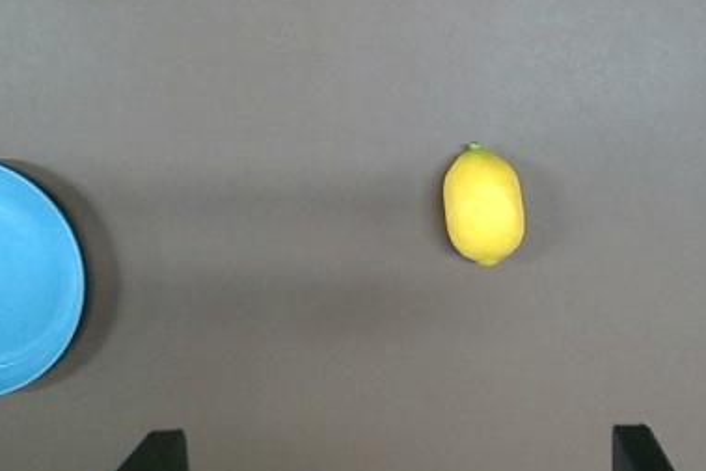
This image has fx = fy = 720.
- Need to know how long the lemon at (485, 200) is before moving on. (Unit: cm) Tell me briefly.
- Estimated 9.4 cm.
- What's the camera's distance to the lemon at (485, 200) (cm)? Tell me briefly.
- 53.4 cm or so.
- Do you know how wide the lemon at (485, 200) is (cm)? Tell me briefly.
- Maybe 5.7 cm.
